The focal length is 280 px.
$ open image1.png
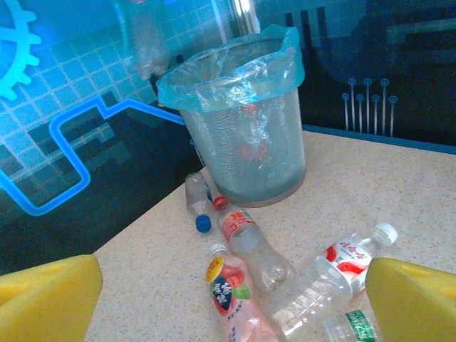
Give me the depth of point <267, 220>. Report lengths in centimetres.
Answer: ~55.2 cm
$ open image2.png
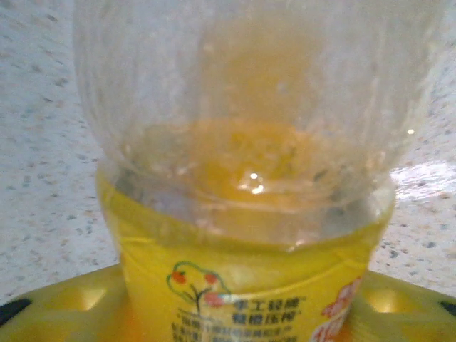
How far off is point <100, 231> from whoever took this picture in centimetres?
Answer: ~14.3 cm
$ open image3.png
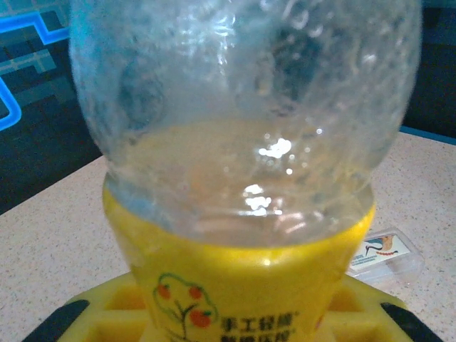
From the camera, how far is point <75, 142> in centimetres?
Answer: ~58.2 cm
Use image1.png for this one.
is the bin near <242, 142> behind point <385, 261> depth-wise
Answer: yes
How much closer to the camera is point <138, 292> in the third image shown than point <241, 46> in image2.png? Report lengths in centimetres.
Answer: 4.4 cm
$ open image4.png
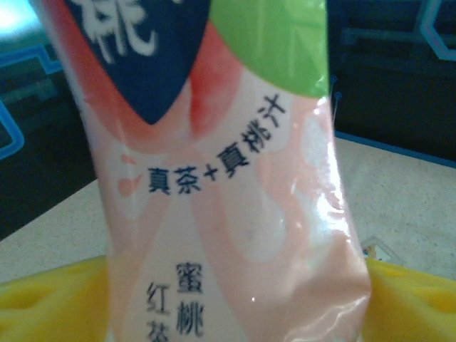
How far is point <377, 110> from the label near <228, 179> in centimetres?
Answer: ~69.5 cm
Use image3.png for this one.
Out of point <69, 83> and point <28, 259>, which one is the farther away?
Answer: point <69, 83>
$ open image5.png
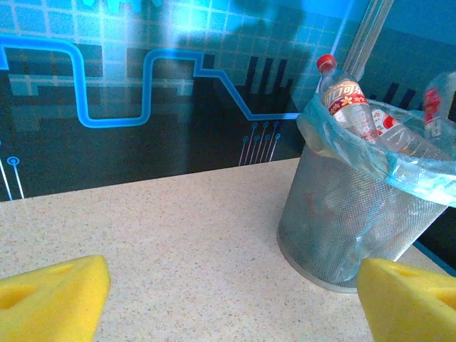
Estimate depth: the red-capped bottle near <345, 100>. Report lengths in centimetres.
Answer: ~41.4 cm
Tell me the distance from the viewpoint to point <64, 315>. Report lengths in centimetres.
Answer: ~7.1 cm
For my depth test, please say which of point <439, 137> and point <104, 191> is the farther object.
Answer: point <104, 191>
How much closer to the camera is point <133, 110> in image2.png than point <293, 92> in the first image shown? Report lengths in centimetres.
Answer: 36.8 cm
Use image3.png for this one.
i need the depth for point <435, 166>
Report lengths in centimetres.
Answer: ~49.8 cm
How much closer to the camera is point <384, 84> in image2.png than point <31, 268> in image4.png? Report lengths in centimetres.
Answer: 35.5 cm
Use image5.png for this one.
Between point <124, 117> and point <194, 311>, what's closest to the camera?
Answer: point <194, 311>
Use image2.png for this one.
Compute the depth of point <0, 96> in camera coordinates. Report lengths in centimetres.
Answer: ~12.8 cm
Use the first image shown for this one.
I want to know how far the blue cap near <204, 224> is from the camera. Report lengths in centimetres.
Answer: ~54.7 cm
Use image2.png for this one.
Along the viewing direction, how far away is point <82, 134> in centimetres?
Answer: ~12.9 cm
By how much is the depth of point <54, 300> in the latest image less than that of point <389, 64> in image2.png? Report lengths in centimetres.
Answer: 4.2 cm
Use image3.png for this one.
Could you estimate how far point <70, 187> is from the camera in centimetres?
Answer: ~56.1 cm
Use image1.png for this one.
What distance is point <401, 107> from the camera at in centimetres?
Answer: ~61.1 cm
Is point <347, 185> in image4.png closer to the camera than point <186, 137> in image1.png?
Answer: yes
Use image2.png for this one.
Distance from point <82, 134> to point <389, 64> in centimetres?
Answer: ~13.7 cm
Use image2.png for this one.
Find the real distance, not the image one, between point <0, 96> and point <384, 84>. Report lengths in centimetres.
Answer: ~17.0 cm
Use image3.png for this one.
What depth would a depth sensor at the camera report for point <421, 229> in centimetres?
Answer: ~40.2 cm
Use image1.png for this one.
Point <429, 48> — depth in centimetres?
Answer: ~51.4 cm
